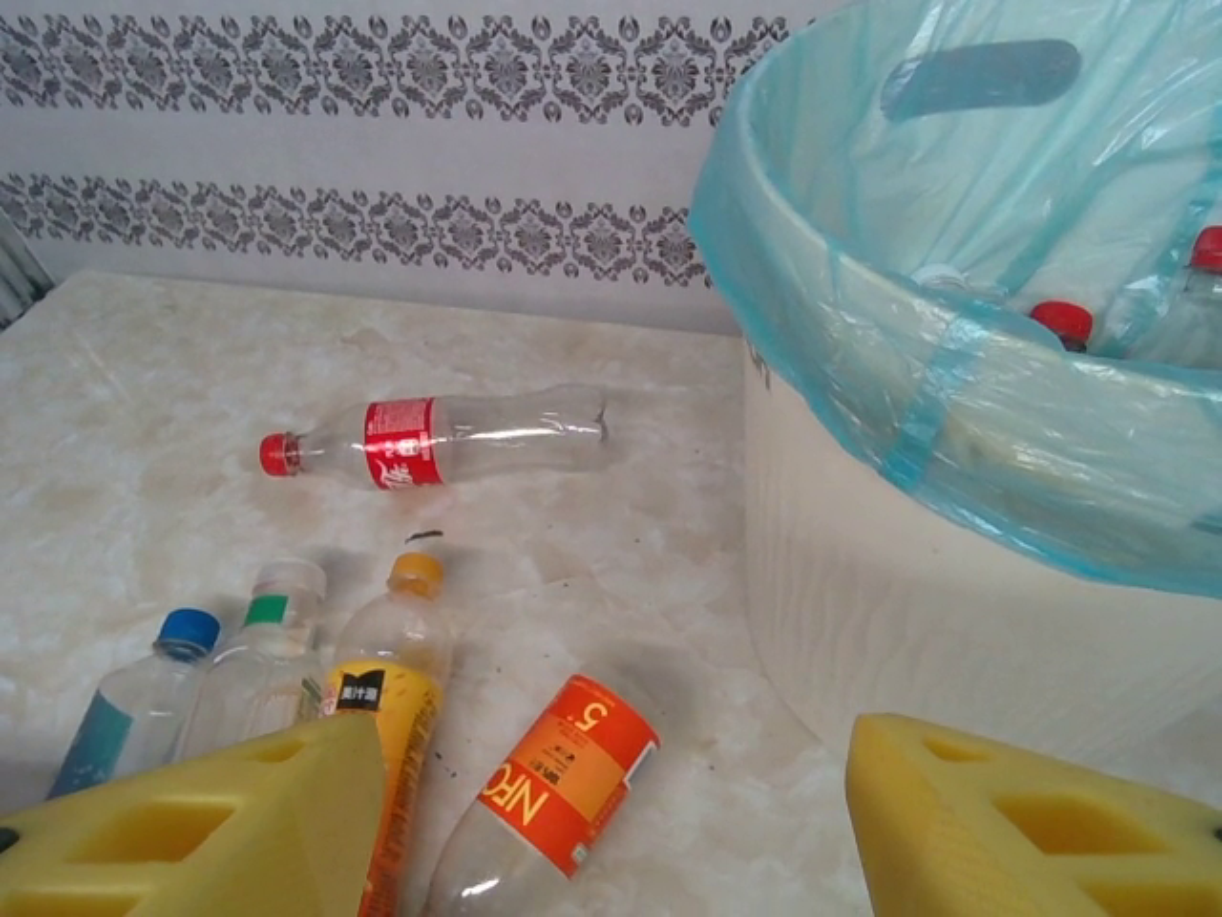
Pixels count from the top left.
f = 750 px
Q: To focus on the red-label bottle seen at x=440, y=434 instead of the orange-label bottle seen at x=554, y=784, should a photographer set the lens farther or nearer?
A: farther
Q: Suppose you stand behind the camera facing the same way. Which shoulder, left or right, is the yellow-cap juice bottle seen at x=392, y=707 farther from?
A: right
Q: Want the yellow-cap juice bottle seen at x=392, y=707 closer to the image centre? Push it from which side, left or right?
A: left
Q: If a gripper meant to grasp the leftmost of the blue-cap bottle seen at x=134, y=698 or the orange-label bottle seen at x=554, y=784 in the image slipped onto the other one, which did it end up grasping?
A: the orange-label bottle
Q: Which way should I push the red-label bottle seen at x=440, y=434 to get it farther from the blue-cap bottle seen at x=134, y=698: right or left, from the camera's view?
A: right
Q: When handing tools across in bottom-to-top image order, which of the blue-cap bottle seen at x=134, y=698 or the red-label bottle seen at x=440, y=434 passes over last?
A: the red-label bottle
